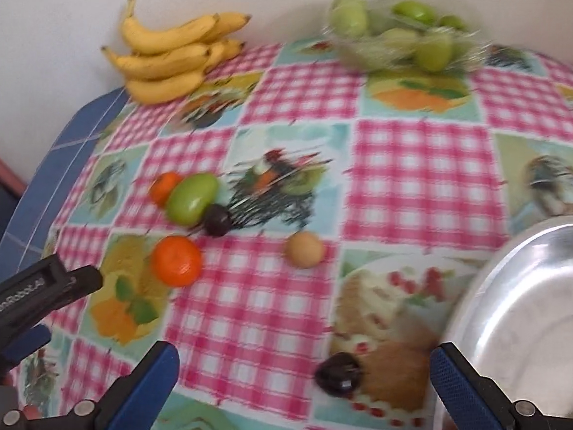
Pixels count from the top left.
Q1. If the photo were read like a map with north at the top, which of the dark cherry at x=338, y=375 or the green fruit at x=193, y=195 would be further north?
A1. The green fruit

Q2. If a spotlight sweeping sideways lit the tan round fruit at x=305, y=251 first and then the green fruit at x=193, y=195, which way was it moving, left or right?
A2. Left

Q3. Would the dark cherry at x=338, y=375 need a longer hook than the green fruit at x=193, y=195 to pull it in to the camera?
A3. No

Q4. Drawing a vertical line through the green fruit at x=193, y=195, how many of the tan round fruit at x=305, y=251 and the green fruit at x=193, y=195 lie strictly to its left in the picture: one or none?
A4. None

